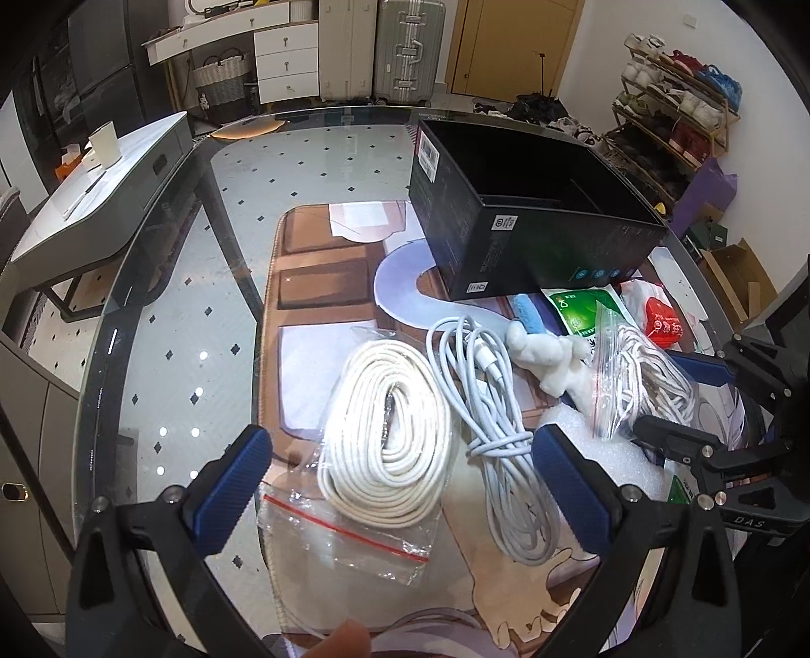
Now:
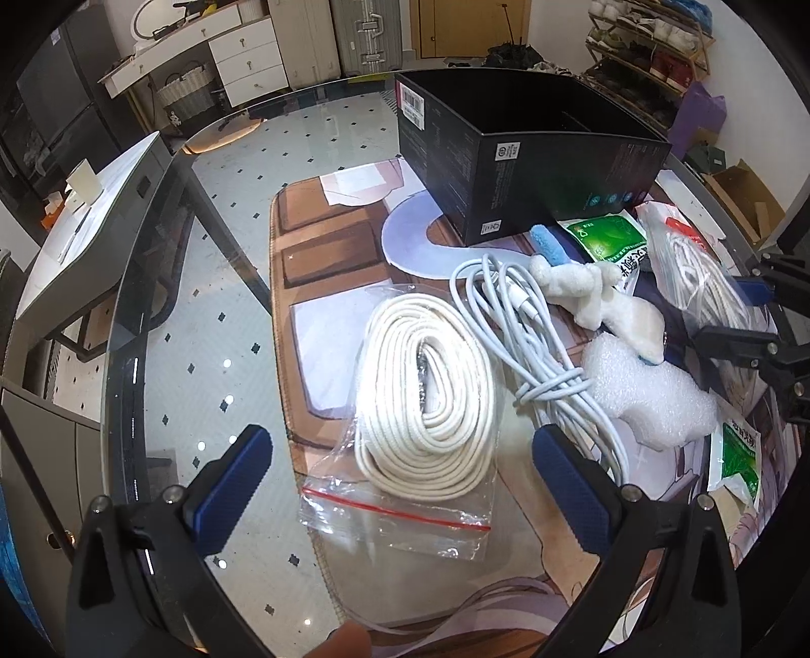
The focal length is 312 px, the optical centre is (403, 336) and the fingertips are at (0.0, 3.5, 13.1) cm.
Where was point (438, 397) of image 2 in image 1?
[399, 437]
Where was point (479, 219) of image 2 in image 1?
[467, 278]
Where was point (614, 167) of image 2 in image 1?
[605, 246]
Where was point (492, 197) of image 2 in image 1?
[483, 261]
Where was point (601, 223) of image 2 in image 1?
[583, 296]
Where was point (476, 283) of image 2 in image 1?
[451, 339]
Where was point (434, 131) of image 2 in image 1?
[442, 188]
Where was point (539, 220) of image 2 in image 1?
[523, 289]
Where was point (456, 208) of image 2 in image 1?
[448, 264]
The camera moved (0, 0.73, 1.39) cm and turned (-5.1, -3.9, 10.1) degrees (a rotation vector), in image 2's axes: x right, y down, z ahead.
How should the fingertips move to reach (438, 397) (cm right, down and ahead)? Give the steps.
Match in image 1: (399, 437)
Lens distortion: small
With the camera's turn undone = (399, 437) rotated by (5.1, 3.9, -10.1) degrees = (435, 405)
Shift in y = 405 - 397 = 8 px, too small to triangulate
Depth by eye ~ 12.3 cm
Right of the camera = (x - centre x) * depth / focal length = (438 - 403) * 12.3 / 312 = 1.4 cm
Down from the camera = (y - centre y) * depth / focal length = (397 - 336) * 12.3 / 312 = 2.4 cm
From the fingertips = (right, down, depth) - fingertips = (1.4, 2.4, 12.3) - (0.0, 3.5, 13.1) = (1.4, -1.1, -0.8) cm
Would closing now pinch that exact spot? maybe
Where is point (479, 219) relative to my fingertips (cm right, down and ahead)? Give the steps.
Match in image 1: (467, 278)
Lens distortion: too large to triangulate
Depth by eye ~ 15.7 cm
Right of the camera ~ 4.1 cm
Down from the camera ~ -6.3 cm
From the fingertips = (right, down, depth) - fingertips = (4.1, -6.3, 15.7) - (0.0, 3.5, 13.1) = (4.1, -9.8, 2.6) cm
Would closing now pinch that exact spot? no
